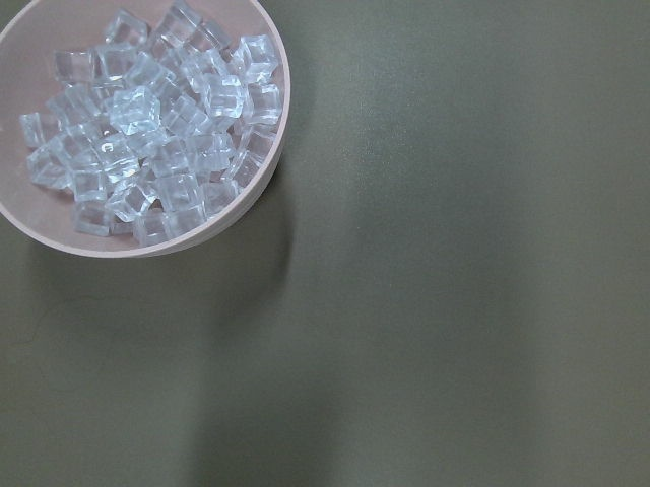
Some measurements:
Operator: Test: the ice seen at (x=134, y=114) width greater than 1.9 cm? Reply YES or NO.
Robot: YES
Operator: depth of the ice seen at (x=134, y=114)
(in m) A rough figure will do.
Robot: 0.31 m
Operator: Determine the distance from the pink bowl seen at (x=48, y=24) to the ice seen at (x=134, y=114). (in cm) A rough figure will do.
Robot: 9 cm
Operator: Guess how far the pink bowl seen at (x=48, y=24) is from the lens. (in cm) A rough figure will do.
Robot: 32 cm
